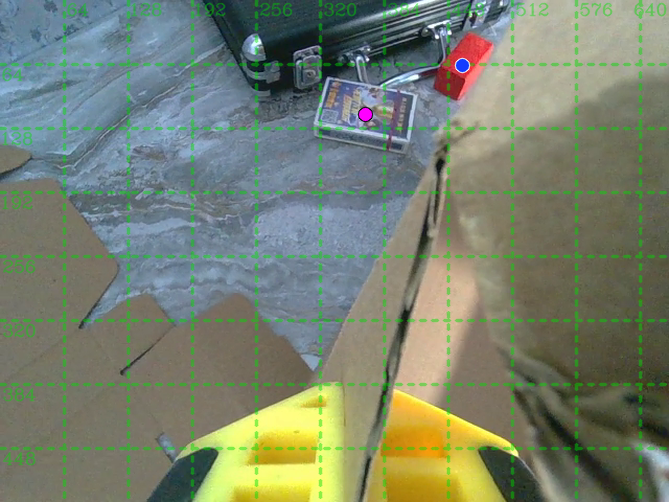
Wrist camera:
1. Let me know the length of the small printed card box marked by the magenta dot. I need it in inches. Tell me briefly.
Roughly 3.4 in.
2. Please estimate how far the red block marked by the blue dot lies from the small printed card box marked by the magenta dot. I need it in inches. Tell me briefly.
About 4.3 in.
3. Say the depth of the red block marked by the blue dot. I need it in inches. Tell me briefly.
Close to 15.4 in.
